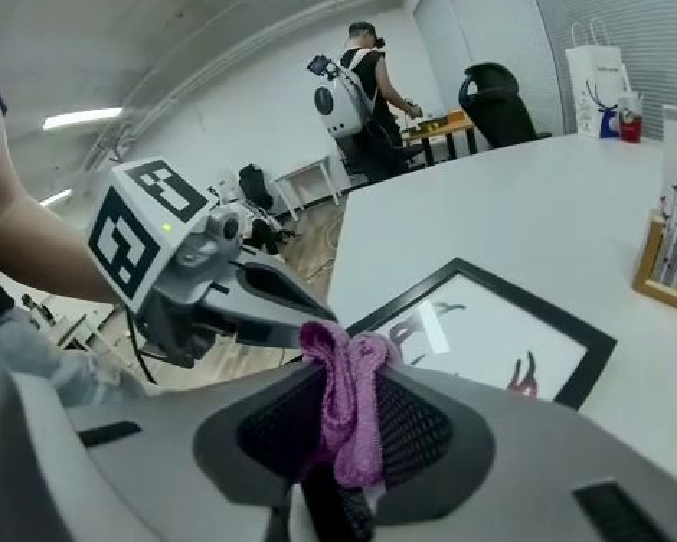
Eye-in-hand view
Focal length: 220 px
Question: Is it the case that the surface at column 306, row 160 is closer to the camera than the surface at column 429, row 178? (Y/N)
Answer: N

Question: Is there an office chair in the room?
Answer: Yes, there is.

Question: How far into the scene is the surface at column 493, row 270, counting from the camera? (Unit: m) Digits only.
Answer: 0.181

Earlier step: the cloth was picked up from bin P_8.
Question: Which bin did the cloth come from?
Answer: The cloth came from bin P_8.

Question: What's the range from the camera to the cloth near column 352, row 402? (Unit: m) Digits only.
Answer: 0.093

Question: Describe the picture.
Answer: A gripper holds a purple cloth by a black-framed picture on a white table, with a second gripper bearing black-and-white markers alongside and a person wearing a backpack-like device in the background.

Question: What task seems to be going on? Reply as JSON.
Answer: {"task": "wiping a framed picture with a cloth"}

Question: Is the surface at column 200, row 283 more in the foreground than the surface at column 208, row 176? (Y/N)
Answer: Y

